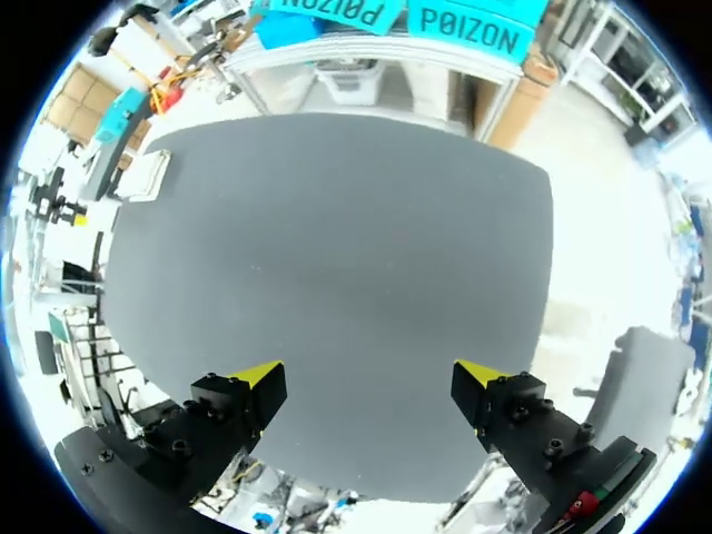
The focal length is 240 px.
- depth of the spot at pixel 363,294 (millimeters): 339
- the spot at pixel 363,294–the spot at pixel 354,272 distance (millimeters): 35
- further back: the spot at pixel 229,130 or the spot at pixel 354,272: spot at pixel 229,130
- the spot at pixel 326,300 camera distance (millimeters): 343
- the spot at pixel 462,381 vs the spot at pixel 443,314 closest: spot at pixel 462,381
